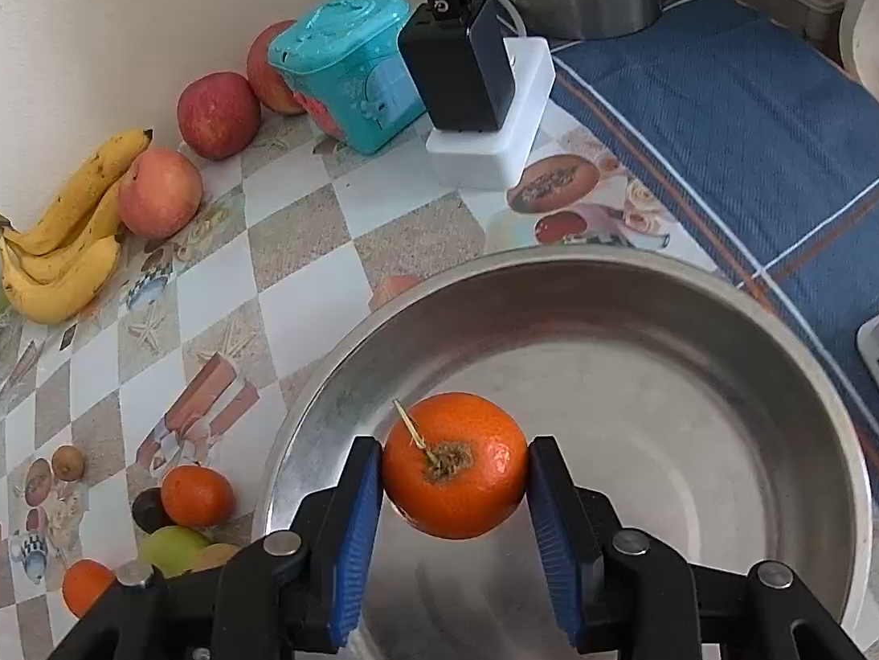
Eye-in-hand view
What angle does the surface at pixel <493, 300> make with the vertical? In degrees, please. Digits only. 32
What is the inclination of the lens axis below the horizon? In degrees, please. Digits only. 58
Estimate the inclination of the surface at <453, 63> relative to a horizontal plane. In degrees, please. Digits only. 89
